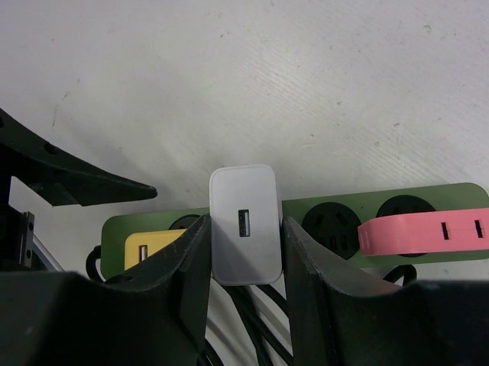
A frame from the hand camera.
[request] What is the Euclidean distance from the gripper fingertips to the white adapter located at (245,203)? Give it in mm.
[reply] 14
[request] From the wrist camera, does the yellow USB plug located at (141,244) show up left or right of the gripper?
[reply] left
